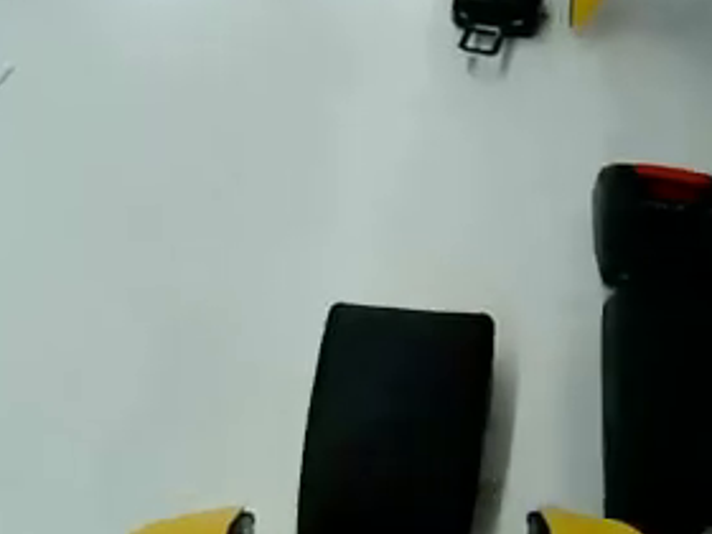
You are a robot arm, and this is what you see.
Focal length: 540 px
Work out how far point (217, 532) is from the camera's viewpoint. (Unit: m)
0.092 m
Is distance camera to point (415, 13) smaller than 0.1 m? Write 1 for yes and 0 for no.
0
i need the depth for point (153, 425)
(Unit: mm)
179 mm
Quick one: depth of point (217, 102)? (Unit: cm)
28.0 cm
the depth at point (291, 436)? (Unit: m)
0.170 m
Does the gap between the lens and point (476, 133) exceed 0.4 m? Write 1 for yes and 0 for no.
0
